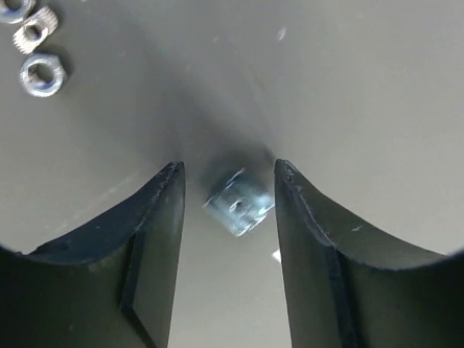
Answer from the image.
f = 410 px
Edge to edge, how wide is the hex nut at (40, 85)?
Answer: 1.5 centimetres
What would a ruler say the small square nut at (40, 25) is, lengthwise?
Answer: 1.6 centimetres
